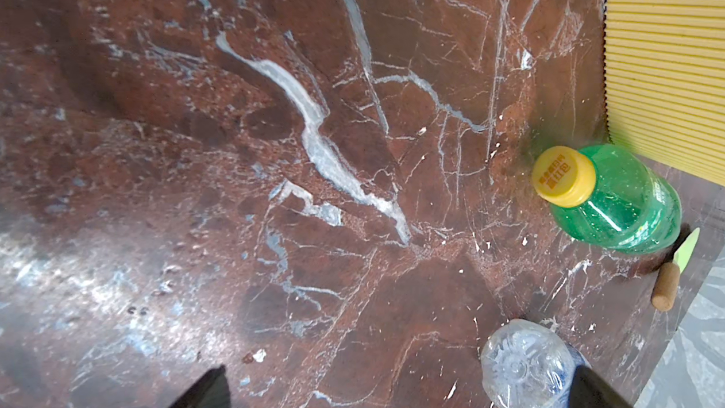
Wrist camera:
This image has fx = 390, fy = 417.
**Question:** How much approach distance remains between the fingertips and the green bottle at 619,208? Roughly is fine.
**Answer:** Approx. 13cm

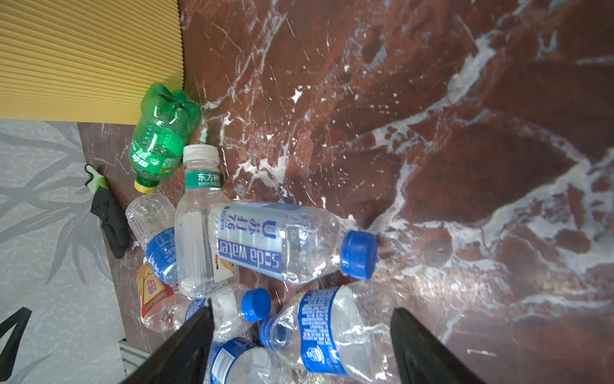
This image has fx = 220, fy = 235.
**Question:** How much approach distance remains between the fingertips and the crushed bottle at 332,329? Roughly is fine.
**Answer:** Approx. 4cm

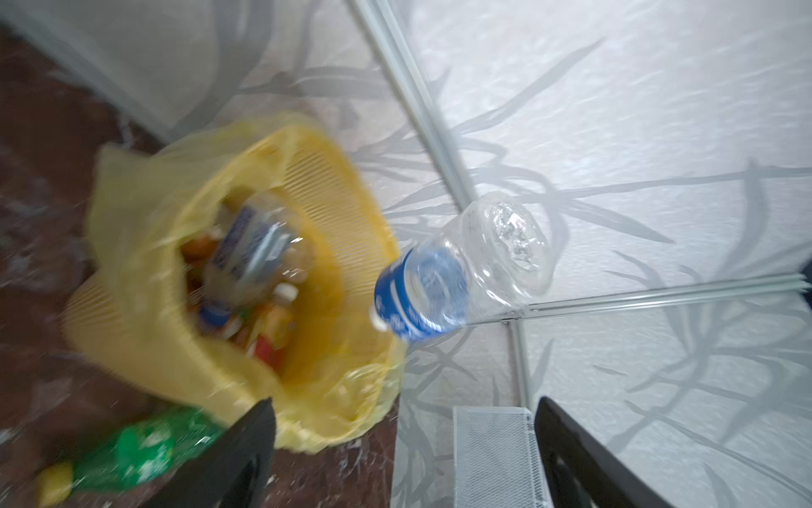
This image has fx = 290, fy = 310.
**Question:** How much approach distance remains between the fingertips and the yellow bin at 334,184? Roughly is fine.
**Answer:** Approx. 29cm

